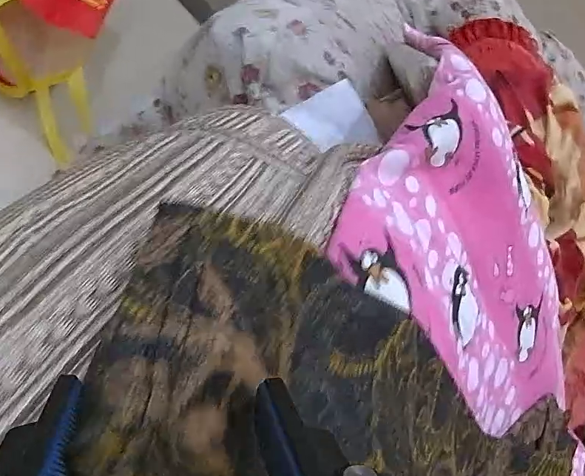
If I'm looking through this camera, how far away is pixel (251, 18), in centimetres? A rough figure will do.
43 centimetres

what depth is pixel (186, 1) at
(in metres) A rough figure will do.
1.37 metres

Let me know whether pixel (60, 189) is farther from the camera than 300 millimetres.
nope

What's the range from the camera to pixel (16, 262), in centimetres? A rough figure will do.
12 centimetres

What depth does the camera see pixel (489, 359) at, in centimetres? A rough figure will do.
33 centimetres

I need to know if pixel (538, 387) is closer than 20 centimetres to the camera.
nope

